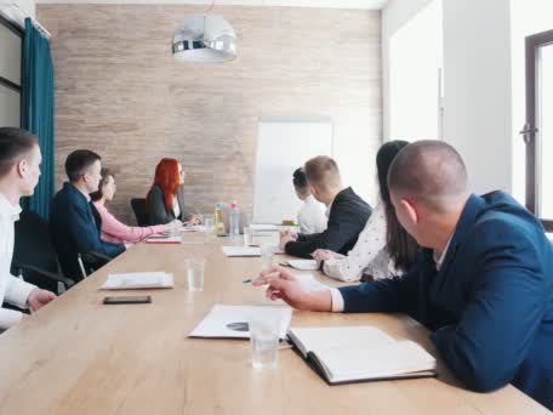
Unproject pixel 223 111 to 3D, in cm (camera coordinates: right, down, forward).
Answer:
(-62, -112, 586)

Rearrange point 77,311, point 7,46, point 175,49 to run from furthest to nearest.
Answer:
point 7,46 > point 175,49 > point 77,311

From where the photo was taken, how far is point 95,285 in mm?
1817

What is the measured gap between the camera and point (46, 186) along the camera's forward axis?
531 centimetres

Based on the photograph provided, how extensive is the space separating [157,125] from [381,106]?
103 inches

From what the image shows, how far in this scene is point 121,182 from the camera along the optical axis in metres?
5.77

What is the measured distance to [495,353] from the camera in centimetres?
92

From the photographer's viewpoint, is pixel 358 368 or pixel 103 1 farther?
pixel 103 1

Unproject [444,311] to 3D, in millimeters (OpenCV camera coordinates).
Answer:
(417, 259, 1294)

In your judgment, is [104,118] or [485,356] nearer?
[485,356]

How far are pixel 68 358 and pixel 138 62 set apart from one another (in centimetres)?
522

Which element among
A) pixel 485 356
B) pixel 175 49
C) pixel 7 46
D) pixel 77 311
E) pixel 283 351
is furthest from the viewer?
pixel 7 46

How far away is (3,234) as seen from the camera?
6.13 ft

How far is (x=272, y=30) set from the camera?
588cm

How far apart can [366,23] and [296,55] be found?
0.91 m

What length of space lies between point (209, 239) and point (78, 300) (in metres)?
1.93

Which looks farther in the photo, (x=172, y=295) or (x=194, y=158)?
(x=194, y=158)

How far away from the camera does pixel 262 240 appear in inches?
135

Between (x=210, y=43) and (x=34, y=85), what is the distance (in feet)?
9.32

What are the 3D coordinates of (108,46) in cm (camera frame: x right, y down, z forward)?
(-193, -185, 569)

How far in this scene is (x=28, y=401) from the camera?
83 cm

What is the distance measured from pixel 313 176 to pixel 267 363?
7.03 ft

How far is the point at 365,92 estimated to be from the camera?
19.7ft
